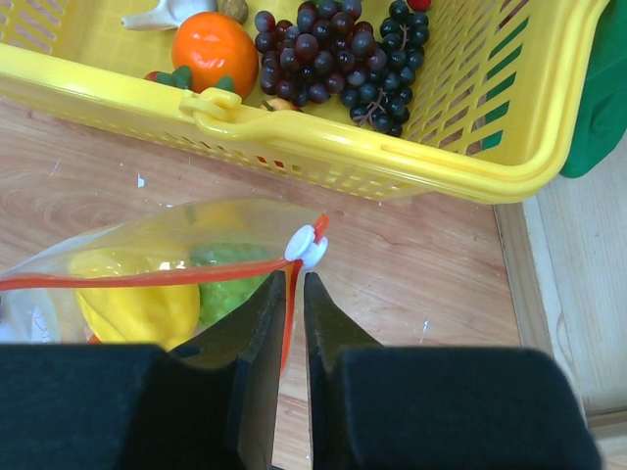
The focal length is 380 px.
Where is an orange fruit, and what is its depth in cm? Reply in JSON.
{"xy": [212, 43], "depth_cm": 34.5}
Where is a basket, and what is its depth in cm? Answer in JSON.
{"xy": [74, 68], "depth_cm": 16.8}
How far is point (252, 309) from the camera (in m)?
0.104
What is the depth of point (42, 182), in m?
0.401
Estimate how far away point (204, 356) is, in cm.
7.0
